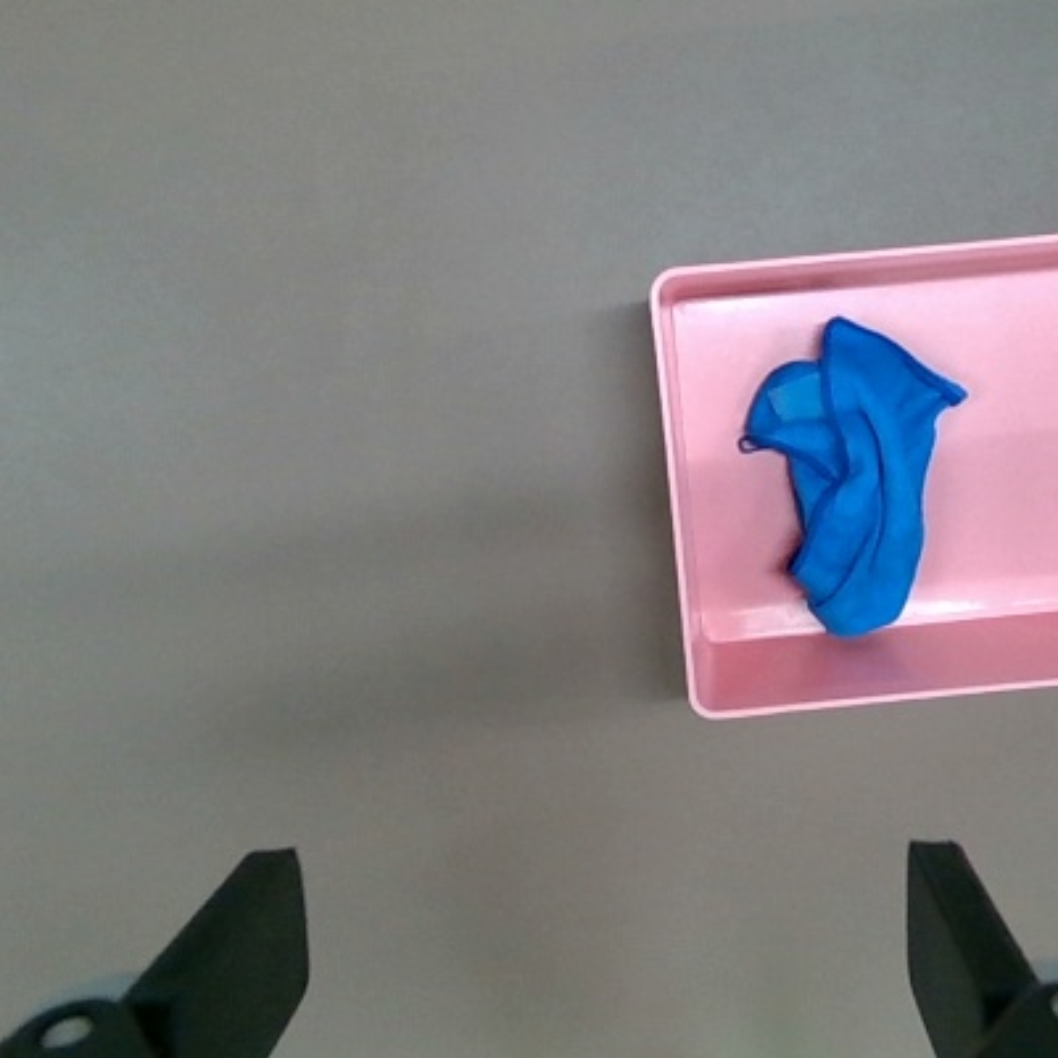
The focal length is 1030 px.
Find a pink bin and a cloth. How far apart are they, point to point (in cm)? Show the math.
Pink bin: at (959, 251), depth ≈ 52.4 cm
Cloth: at (858, 476), depth ≈ 60.1 cm
Difference across the image ≈ 12.0 cm
Depth difference = 60.1 − 52.4 = 7.7 cm
Total distance = √(difference across the image² + depth difference²) = √(12.0² + 7.7²) = 14.3 cm
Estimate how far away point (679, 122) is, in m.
0.60
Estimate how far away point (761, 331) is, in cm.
61.8
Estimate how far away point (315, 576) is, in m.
0.64
